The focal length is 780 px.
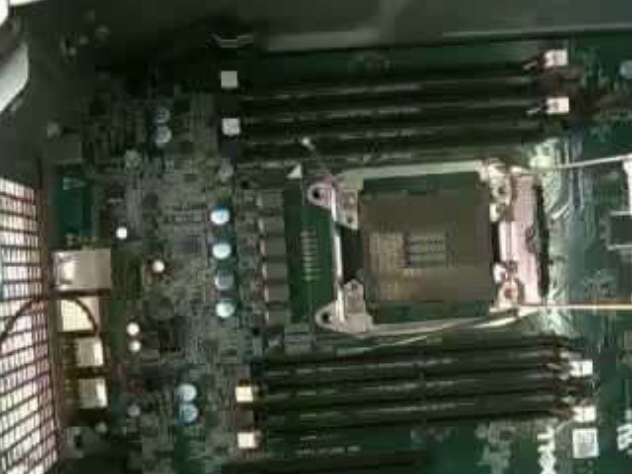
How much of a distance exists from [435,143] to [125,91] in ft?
0.466

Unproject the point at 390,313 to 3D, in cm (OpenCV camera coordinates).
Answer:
(3.3, 3.5, 35.5)

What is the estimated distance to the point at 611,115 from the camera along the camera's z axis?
1.204 feet

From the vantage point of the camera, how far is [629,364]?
364 mm

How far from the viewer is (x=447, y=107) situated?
358 mm

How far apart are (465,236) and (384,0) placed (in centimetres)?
11.3

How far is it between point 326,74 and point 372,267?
0.294 feet

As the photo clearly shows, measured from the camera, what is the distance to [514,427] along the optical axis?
35.9 cm

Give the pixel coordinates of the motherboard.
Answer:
(192, 291)

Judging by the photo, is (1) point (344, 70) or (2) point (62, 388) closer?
(2) point (62, 388)

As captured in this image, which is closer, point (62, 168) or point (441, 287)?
point (62, 168)

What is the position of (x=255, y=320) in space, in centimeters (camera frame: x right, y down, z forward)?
(-2.8, 3.8, 35.1)

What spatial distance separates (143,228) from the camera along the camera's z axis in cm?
34.9

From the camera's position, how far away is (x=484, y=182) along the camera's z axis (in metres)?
0.359

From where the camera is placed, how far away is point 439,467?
35.6cm

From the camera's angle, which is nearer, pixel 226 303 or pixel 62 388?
pixel 62 388

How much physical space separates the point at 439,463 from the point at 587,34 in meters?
0.208

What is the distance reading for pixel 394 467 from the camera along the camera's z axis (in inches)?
13.81
